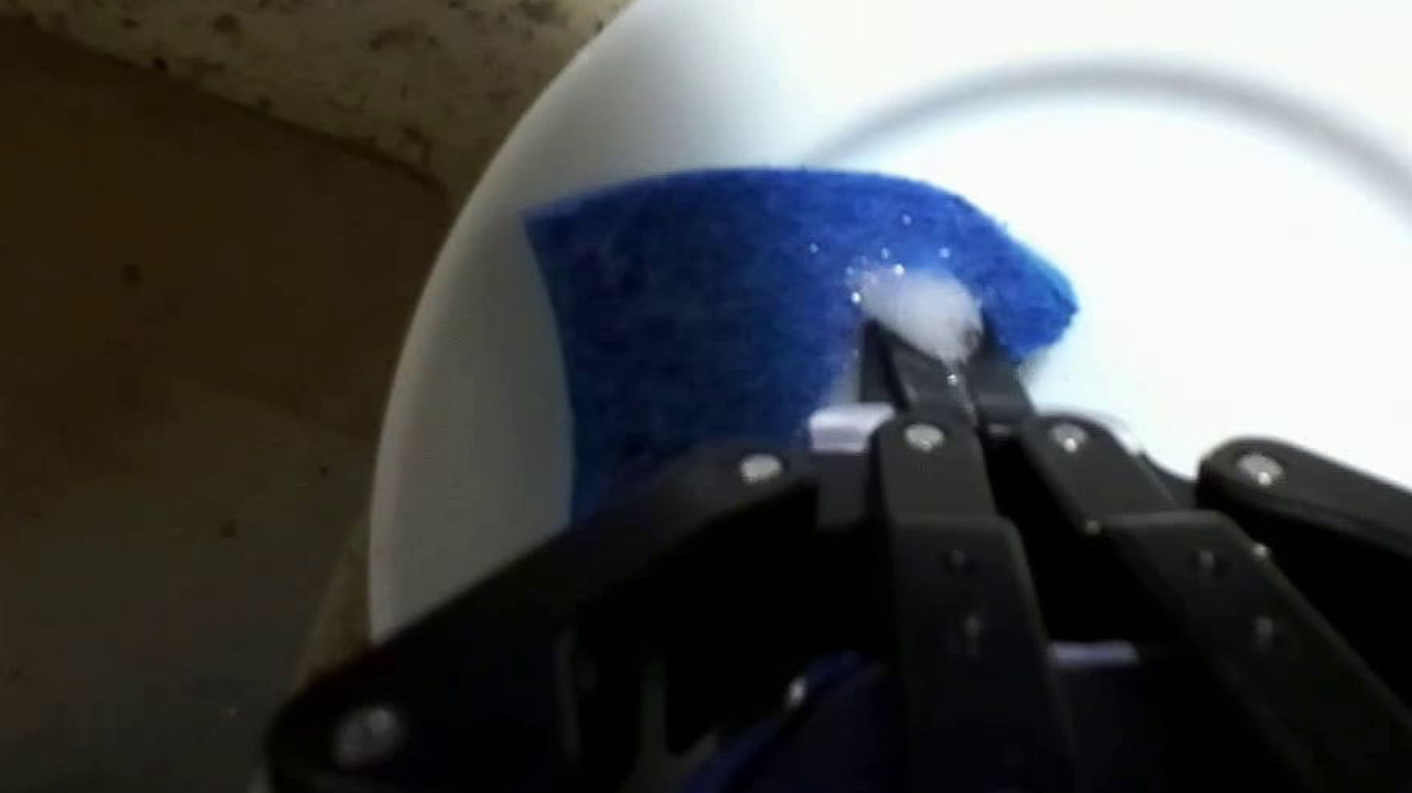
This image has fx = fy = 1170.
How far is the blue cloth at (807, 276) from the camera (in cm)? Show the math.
True span ≈ 6.6 cm
Edges: (563, 365), (985, 213)
Span in the image = √((985 − 563)² + (365 − 213)²) = 449 px
Distance = focal length × true span / span in the image = 1170 × 6.6 / 449 = 17.2 cm
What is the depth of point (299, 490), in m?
0.346
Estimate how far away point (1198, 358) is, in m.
0.177
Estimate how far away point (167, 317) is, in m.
0.348
